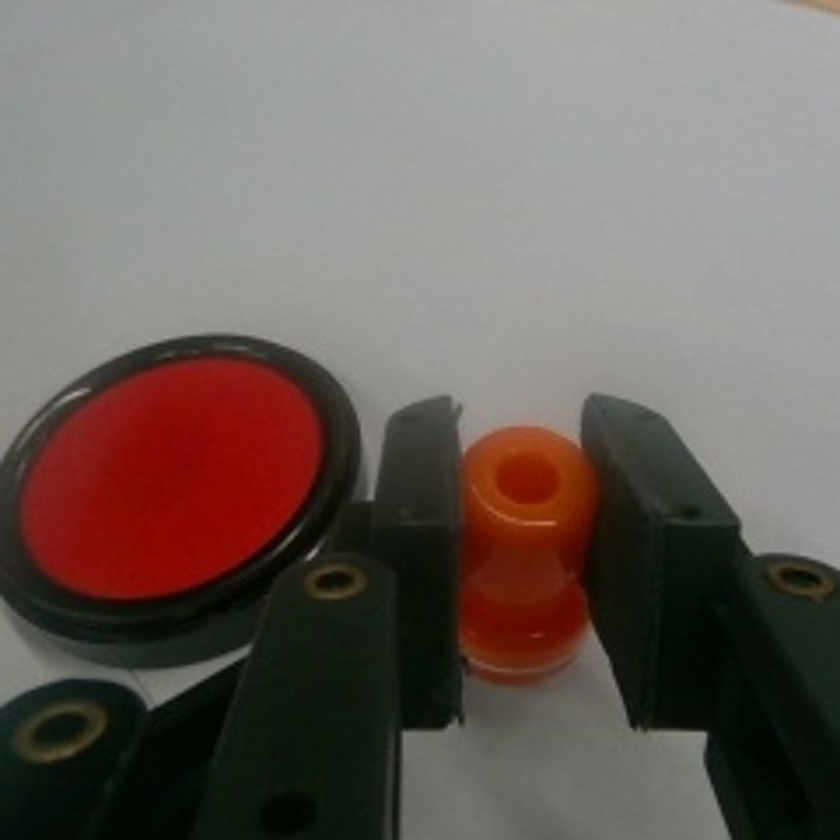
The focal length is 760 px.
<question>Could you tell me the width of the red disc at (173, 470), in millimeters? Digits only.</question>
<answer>55</answer>
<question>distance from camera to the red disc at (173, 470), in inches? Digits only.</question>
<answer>5.5</answer>
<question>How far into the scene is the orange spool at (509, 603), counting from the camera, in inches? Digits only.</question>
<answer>3.7</answer>
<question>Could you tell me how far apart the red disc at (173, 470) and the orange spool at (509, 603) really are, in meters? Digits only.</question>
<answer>0.075</answer>
